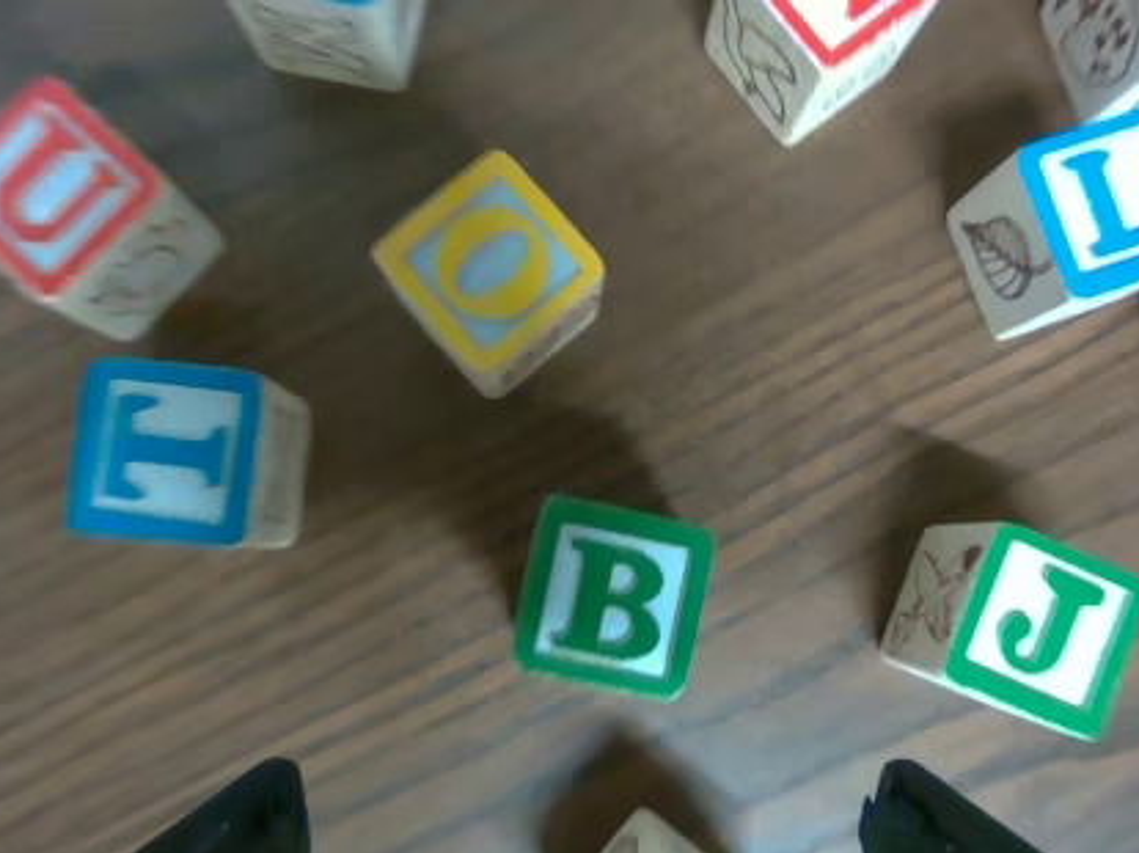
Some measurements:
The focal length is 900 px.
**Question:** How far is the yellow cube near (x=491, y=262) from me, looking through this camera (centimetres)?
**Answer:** 15.5 cm.

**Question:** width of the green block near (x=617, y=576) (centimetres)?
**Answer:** 3.0 cm.

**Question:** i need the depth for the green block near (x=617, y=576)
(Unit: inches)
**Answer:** 6.0 in.

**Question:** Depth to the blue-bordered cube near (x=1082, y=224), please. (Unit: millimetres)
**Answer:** 160 mm.

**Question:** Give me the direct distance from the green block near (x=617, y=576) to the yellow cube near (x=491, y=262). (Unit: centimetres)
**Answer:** 5.8 cm.

